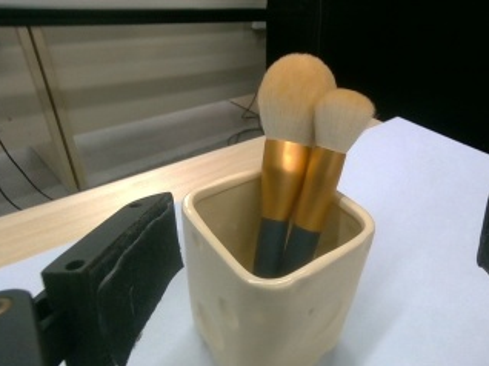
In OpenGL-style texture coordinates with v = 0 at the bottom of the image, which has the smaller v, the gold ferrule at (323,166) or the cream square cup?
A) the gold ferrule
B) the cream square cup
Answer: B) the cream square cup
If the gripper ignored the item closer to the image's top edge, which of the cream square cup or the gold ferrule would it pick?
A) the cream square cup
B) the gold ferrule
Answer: A) the cream square cup
